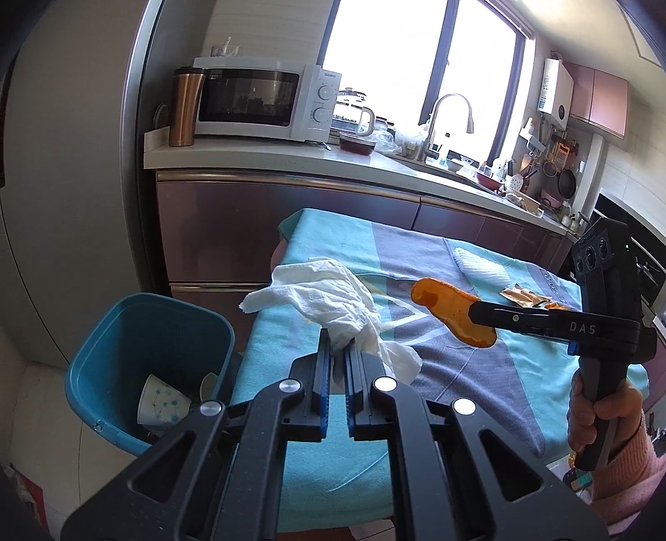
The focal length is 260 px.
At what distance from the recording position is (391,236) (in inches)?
18.23

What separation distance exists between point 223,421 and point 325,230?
377mm

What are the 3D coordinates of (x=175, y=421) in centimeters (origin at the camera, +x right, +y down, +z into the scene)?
(-22.8, 21.8, 26.6)

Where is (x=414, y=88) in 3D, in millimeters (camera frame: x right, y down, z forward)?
(441, -1004, 1103)

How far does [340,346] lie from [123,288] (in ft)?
2.156

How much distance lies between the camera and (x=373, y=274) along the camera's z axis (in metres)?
0.330

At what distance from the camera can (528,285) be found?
45.0 cm

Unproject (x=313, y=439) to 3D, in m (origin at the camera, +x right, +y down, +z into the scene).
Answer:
(-0.007, 0.052, 0.066)

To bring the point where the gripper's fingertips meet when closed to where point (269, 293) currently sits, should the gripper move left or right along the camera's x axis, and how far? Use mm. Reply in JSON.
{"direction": "left", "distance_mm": 35}

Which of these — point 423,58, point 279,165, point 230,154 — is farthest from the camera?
point 423,58

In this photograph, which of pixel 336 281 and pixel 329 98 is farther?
pixel 329 98

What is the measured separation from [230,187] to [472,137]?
63.40 inches

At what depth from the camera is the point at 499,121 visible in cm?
136.1

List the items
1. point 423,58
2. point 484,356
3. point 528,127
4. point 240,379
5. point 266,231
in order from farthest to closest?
point 528,127, point 423,58, point 266,231, point 484,356, point 240,379

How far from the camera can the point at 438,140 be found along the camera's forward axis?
1.191 metres

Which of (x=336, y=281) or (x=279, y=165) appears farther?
(x=279, y=165)

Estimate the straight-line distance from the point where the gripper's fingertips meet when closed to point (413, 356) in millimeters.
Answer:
54

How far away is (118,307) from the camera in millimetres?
247

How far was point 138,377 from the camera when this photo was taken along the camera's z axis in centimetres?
27.7

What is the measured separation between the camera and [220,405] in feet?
0.219

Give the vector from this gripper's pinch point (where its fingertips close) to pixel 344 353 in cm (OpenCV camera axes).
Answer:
(0.4, 0.0, -2.7)

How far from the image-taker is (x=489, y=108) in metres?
1.284

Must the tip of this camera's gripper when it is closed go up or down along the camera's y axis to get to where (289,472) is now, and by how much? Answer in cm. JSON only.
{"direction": "down", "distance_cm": 9.8}

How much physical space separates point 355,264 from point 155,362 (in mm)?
344

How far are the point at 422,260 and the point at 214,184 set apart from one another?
0.474 metres

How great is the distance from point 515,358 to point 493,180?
1.215 metres

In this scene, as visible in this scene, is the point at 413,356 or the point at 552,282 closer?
the point at 413,356
